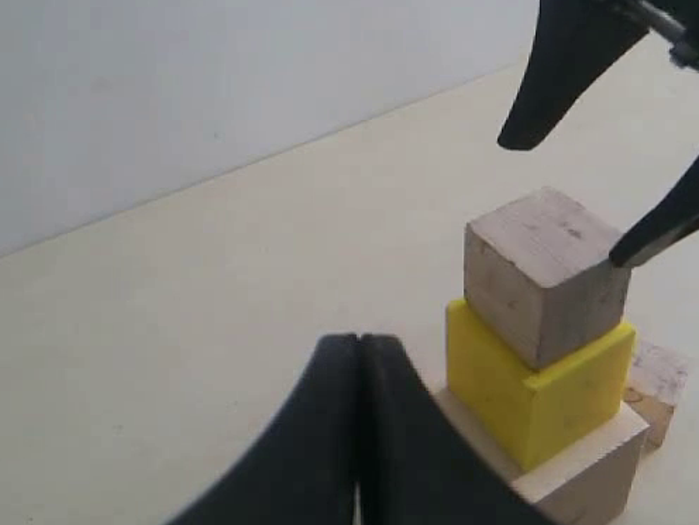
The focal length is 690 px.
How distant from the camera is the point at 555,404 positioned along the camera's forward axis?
31.2 cm

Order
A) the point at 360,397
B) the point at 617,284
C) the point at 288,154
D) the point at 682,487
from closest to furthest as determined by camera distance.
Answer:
the point at 360,397 → the point at 617,284 → the point at 682,487 → the point at 288,154

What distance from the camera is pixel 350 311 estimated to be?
0.537 m

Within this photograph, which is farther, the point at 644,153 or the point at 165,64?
the point at 644,153

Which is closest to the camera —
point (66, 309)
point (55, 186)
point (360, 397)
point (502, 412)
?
point (360, 397)

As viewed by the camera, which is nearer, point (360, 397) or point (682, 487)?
point (360, 397)

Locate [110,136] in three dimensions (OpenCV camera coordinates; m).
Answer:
(-0.212, -0.112, 0.612)

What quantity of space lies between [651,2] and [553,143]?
449mm

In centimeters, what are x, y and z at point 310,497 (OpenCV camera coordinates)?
(-0.4, 2.3, 7.2)

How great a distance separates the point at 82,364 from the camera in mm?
523

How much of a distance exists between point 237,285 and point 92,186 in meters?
0.178

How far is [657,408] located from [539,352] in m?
0.157

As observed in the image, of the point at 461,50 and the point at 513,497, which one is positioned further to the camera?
the point at 461,50

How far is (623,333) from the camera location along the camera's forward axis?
1.028 ft

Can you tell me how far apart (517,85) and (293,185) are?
0.291 meters

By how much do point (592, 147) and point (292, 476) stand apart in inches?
25.54

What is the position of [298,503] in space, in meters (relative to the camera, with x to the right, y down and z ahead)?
(-0.005, 0.024, 0.071)

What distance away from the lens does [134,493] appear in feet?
1.453

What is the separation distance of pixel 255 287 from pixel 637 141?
39.2cm

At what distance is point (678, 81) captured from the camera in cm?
73.6

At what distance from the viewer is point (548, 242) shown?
28.6 centimetres

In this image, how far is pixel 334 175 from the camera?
26.45 inches

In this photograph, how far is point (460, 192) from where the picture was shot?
632 mm
